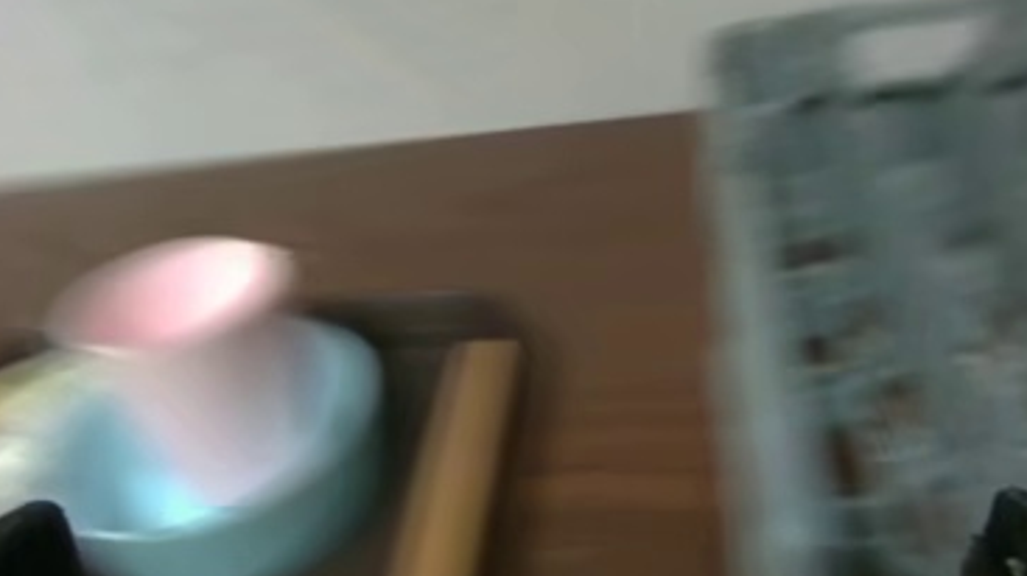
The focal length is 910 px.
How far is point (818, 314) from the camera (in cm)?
37.0
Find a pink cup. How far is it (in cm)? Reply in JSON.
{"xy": [194, 348], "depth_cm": 29.7}
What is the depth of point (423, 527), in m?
0.33
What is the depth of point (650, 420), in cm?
35.6
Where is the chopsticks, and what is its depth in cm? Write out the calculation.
Location: (435, 529)
Edges: (396, 538), (482, 555)
Apparent size = √((482 − 396)² + (555 − 538)²) = 88 px
Actual size ≈ 3.2 cm
Distance from the camera = focal length × actual size / apparent size = 910 × 3.2 / 88 = 33.1 cm
